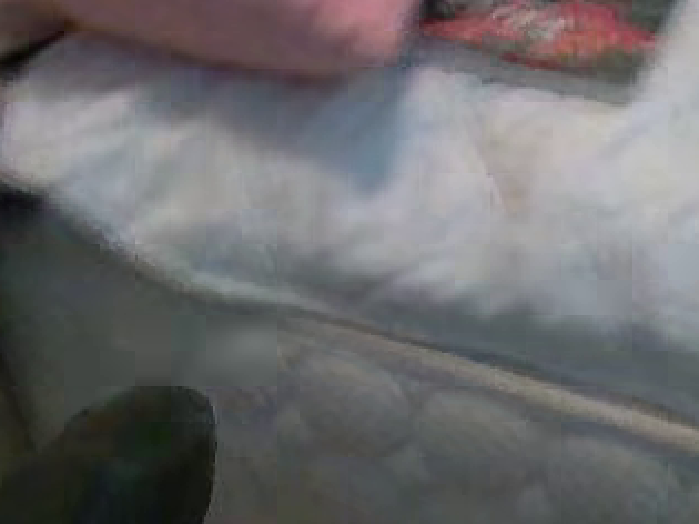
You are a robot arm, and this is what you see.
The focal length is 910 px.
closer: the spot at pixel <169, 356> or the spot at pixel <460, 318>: the spot at pixel <460, 318>
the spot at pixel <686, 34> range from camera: 54.5 cm
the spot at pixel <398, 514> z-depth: 50.6 cm
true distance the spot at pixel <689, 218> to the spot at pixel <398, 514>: 22.7 cm
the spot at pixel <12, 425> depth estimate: 64.5 cm
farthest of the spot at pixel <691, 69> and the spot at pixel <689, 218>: the spot at pixel <691, 69>
